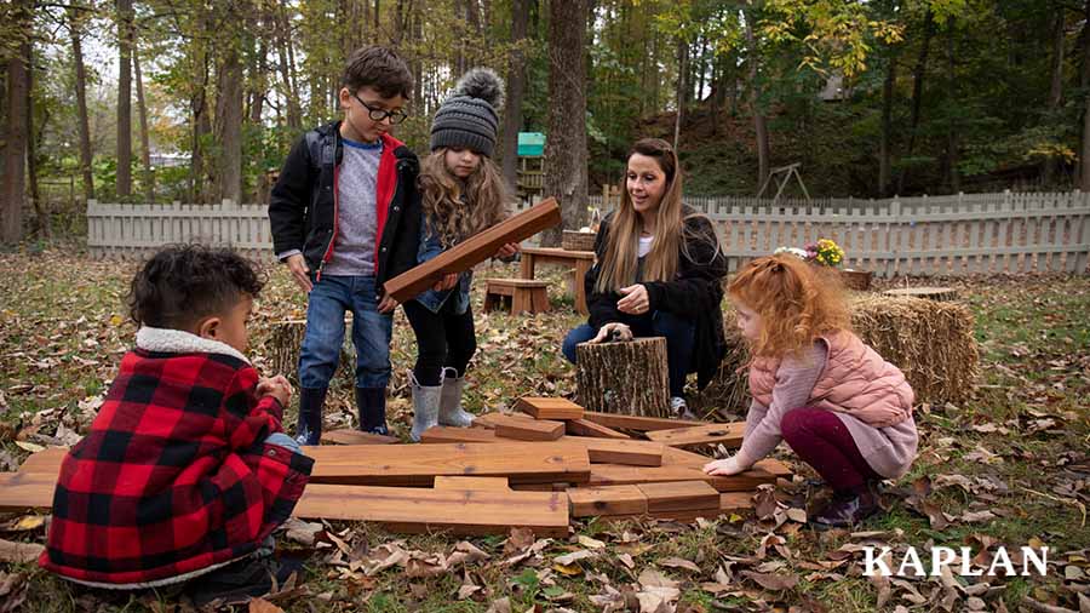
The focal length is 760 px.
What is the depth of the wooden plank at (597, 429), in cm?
392.3
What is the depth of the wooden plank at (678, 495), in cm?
309.8
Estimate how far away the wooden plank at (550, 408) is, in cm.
388.7
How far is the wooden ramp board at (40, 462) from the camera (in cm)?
329.3
